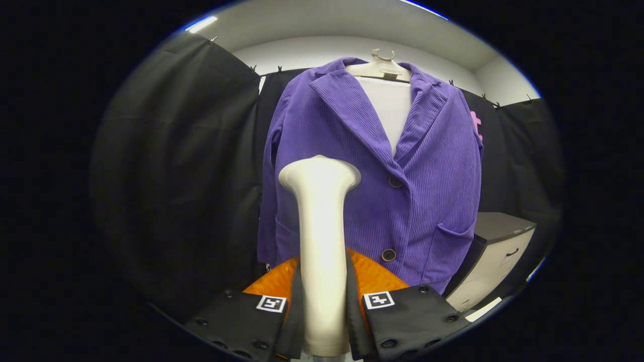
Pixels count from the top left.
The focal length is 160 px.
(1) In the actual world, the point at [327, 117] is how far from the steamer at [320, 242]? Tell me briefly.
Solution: About 204 millimeters, straight-line.
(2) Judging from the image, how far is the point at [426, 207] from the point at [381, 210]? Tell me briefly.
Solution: Roughly 74 millimeters in a straight line.
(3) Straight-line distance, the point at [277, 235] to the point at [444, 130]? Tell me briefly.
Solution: Around 342 millimeters.
